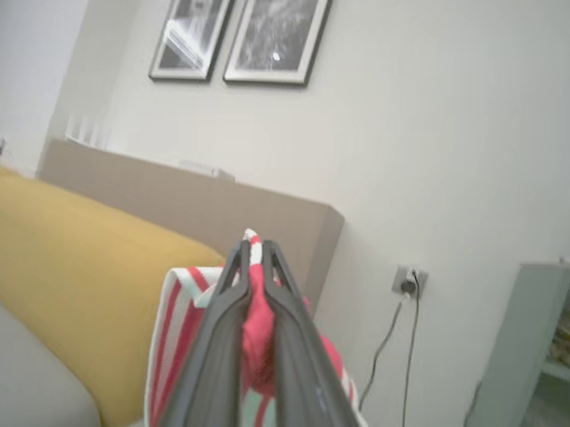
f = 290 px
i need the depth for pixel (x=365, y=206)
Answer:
About 1.029 m.
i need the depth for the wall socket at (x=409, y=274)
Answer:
About 0.947 m.
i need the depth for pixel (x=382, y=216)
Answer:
About 1.008 m.
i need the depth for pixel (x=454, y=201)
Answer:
About 0.955 m.
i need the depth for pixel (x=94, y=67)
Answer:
About 1.558 m.
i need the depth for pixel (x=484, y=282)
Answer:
About 0.899 m.
